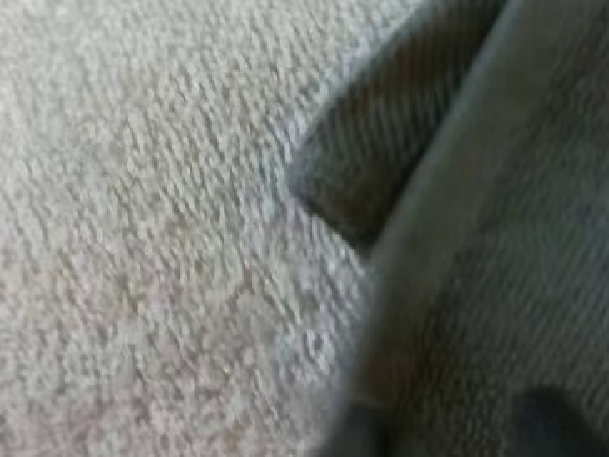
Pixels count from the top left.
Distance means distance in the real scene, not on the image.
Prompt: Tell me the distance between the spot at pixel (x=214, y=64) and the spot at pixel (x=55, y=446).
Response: Somewhere around 71 mm.

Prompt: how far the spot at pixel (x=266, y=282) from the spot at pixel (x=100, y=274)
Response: About 30 mm, straight-line.

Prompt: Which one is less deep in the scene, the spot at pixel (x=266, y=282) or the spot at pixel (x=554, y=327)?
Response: The spot at pixel (x=554, y=327) is closest.

